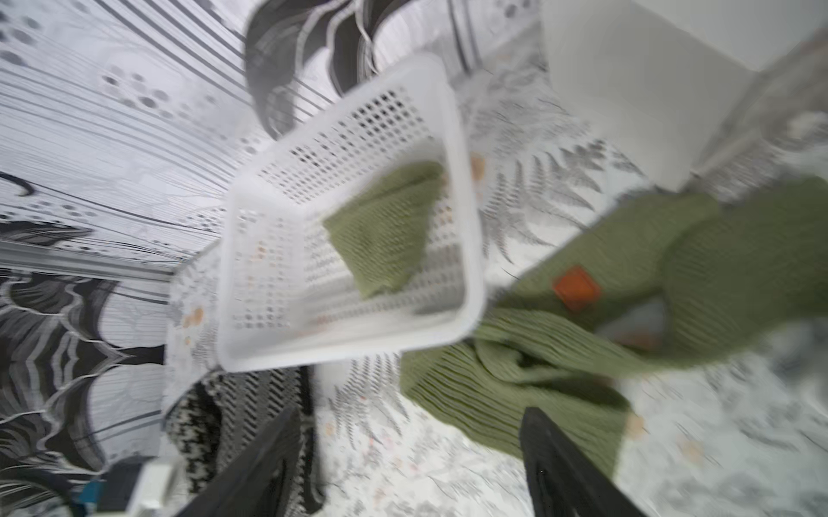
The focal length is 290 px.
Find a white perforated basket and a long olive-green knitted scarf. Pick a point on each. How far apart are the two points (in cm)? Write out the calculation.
White perforated basket: at (294, 315), depth ≈ 45.0 cm
Long olive-green knitted scarf: at (737, 268), depth ≈ 21.2 cm
Offset in the image plane ≈ 42.6 cm
Depth offset = 45.0 − 21.2 = 23.8 cm
Distance = √(offset in the image plane² + depth offset²) = √(42.6² + 23.8²) = 48.8 cm
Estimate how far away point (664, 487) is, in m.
0.223
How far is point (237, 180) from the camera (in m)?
0.436
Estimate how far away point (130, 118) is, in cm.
39.2
